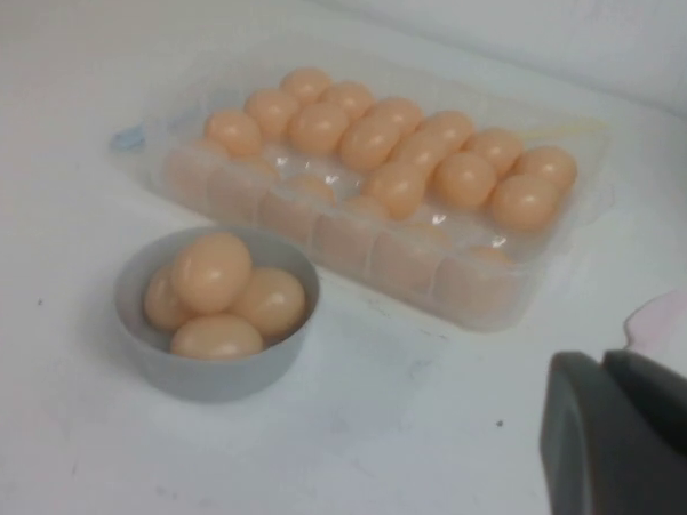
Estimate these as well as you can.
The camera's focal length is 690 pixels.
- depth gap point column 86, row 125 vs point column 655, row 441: 548 millimetres.
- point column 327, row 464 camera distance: 359 millimetres.
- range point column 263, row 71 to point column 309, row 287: 309 millimetres.
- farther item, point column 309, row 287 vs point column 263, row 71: Point column 263, row 71.
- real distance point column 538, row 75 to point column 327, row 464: 523 millimetres.
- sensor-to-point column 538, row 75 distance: 733 millimetres.
